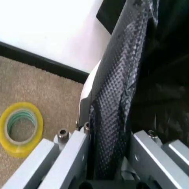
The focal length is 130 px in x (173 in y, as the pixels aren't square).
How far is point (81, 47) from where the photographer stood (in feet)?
1.504

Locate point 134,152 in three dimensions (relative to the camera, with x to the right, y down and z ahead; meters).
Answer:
(0.026, 0.029, 0.085)

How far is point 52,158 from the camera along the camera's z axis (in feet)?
0.251

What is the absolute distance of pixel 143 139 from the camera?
8.1 cm

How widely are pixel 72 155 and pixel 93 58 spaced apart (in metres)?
0.442

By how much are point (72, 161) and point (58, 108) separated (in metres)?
0.430

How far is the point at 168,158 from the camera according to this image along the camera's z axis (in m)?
0.069

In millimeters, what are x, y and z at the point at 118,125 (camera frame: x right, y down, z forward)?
(15, 14, 80)

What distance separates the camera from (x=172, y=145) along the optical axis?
0.079 m

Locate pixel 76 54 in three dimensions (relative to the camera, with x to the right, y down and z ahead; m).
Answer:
(-0.069, -0.113, 0.481)

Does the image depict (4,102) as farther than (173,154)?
Yes

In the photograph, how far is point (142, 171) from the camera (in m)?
0.079

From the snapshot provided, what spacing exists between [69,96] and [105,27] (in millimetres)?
253

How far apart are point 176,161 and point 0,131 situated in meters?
0.404

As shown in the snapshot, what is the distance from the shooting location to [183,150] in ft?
0.251

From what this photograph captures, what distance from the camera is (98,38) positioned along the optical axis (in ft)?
1.434

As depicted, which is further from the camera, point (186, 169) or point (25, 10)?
point (25, 10)

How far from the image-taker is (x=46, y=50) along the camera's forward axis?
469 millimetres

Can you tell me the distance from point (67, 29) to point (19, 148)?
30.7 centimetres

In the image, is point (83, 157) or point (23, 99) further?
point (23, 99)

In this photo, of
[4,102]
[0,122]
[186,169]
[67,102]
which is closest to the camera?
[186,169]

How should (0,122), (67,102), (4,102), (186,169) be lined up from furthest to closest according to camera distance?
(67,102) → (4,102) → (0,122) → (186,169)

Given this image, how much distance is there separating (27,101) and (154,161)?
0.460 metres
